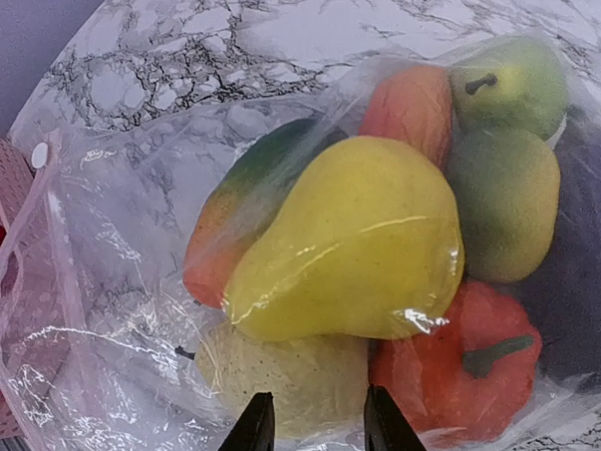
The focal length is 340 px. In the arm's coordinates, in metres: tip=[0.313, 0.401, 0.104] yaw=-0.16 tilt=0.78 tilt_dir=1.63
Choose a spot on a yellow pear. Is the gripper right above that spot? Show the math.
Yellow pear: pixel (349, 244)
Spot straight below the gripper: (333, 389)
Error right in the picture ≈ 0.011 m
Error up in the picture ≈ 0.045 m
Picture right, in the arm's axes = (cos(yaw), sin(yaw)) = (cos(-0.16), sin(-0.16)) = (0.987, -0.159)
Picture up, in the arm's axes = (-sin(yaw), cos(yaw)) = (0.159, 0.987)
Move = error right * picture right + error up * picture up = 0.011 * (0.987, -0.159) + 0.045 * (0.159, 0.987) = (0.018, 0.043) m
New position = tip + move = (0.313, 0.401) + (0.018, 0.043) = (0.331, 0.444) m
Length of the move = sqrt(0.018^2 + 0.043^2) = 0.047 m
Lined up (within 0.02 m)? 0.047 >= 0.02, so no
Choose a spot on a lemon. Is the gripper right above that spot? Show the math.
Lemon: pixel (289, 379)
Spot straight below the gripper: (333, 389)
Error right in the picture ≈ -0.016 m
Error up in the picture ≈ 0.004 m
Picture right, in the arm's axes = (cos(yaw), sin(yaw)) = (cos(-0.16), sin(-0.16)) = (0.987, -0.159)
Picture up, in the arm's axes = (-sin(yaw), cos(yaw)) = (0.159, 0.987)
Move = error right * picture right + error up * picture up = -0.016 * (0.987, -0.159) + 0.004 * (0.159, 0.987) = (-0.015, 0.006) m
New position = tip + move = (0.313, 0.401) + (-0.015, 0.006) = (0.298, 0.407) m
Length of the move = sqrt((-0.015)^2 + 0.006^2) = 0.016 m
Lined up (within 0.02 m)? 0.016 < 0.02, so yes
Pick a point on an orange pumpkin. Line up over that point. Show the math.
Orange pumpkin: pixel (458, 354)
Spot straight below the gripper: (333, 389)
Error right in the picture ≈ 0.050 m
Error up in the picture ≈ 0.010 m
Picture right, in the arm's axes = (cos(yaw), sin(yaw)) = (cos(-0.16), sin(-0.16)) = (0.987, -0.159)
Picture up, in the arm's axes = (-sin(yaw), cos(yaw)) = (0.159, 0.987)
Move = error right * picture right + error up * picture up = 0.050 * (0.987, -0.159) + 0.010 * (0.159, 0.987) = (0.051, 0.002) m
New position = tip + move = (0.313, 0.401) + (0.051, 0.002) = (0.364, 0.403) m
Length of the move = sqrt(0.051^2 + 0.002^2) = 0.051 m
Lined up before moving (within 0.02 m)? 0.051 >= 0.02, so no
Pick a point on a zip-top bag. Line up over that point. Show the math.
Zip-top bag: pixel (110, 294)
Spot straight below the gripper: (333, 389)
Error right in the picture ≈ -0.178 m
Error up in the picture ≈ 0.043 m
Picture right, in the arm's axes = (cos(yaw), sin(yaw)) = (cos(-0.16), sin(-0.16)) = (0.987, -0.159)
Picture up, in the arm's axes = (-sin(yaw), cos(yaw)) = (0.159, 0.987)
Move = error right * picture right + error up * picture up = -0.178 * (0.987, -0.159) + 0.043 * (0.159, 0.987) = (-0.169, 0.071) m
New position = tip + move = (0.313, 0.401) + (-0.169, 0.071) = (0.144, 0.472) m
Length of the move = sqrt((-0.169)^2 + 0.071^2) = 0.183 m
Lined up before moving (within 0.02 m)? 0.183 >= 0.02, so no
